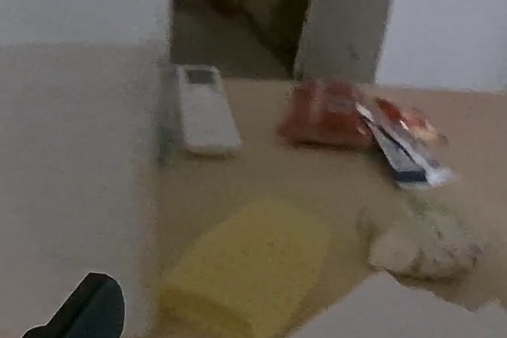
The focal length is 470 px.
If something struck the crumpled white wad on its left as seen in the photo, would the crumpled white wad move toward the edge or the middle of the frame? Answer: the edge
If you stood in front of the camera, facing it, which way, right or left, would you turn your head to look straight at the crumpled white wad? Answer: left
